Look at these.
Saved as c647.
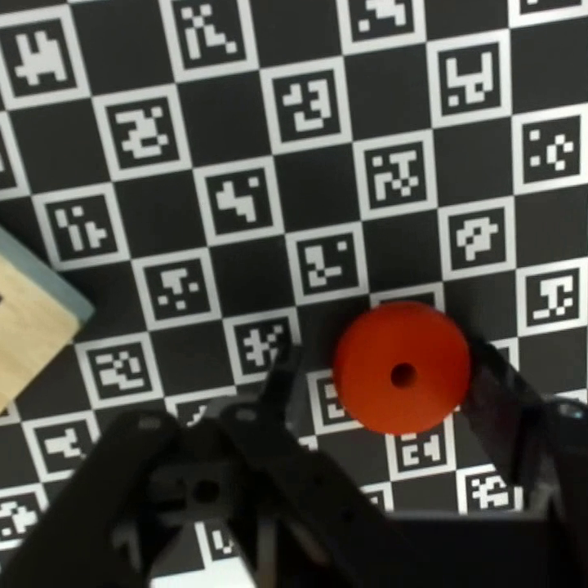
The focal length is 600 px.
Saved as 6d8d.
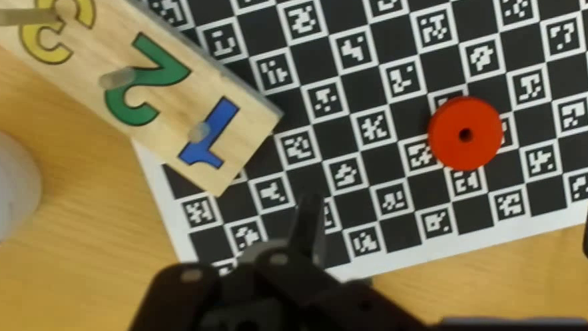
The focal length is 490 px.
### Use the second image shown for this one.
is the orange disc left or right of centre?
Right.

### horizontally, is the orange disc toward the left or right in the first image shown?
Right.

